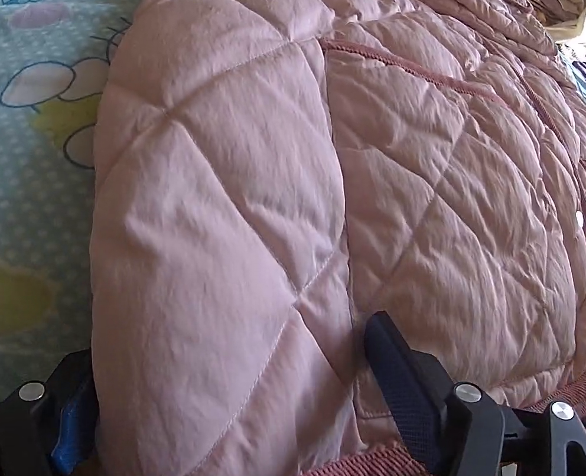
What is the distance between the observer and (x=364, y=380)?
0.110 m

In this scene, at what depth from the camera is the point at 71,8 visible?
0.144 metres

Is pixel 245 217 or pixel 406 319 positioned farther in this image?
pixel 406 319

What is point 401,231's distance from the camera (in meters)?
0.129

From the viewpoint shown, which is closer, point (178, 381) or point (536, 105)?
point (178, 381)

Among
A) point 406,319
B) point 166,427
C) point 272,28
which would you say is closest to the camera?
point 166,427

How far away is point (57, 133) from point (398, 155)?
0.139m

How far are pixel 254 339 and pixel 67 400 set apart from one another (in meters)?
0.046

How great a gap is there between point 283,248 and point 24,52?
0.528ft

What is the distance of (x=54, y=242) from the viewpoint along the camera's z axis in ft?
0.341

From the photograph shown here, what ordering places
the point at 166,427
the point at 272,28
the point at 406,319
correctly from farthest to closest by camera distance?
the point at 272,28, the point at 406,319, the point at 166,427

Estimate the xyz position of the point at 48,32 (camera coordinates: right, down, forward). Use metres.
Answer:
(-0.124, -0.108, 0.136)

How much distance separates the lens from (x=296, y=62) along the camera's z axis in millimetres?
133

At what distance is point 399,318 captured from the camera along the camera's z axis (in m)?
0.118

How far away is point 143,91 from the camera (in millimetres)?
103

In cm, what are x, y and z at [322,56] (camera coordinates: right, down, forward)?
(1.5, -8.3, 15.3)

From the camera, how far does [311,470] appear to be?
89 millimetres

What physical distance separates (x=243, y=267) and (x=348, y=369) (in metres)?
0.048

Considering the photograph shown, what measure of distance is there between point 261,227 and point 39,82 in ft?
0.414

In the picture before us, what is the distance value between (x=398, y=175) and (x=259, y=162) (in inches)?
2.48

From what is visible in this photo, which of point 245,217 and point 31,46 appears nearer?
point 245,217

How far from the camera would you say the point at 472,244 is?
0.137 m

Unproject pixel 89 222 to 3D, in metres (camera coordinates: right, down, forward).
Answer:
(-0.070, -0.005, 0.112)
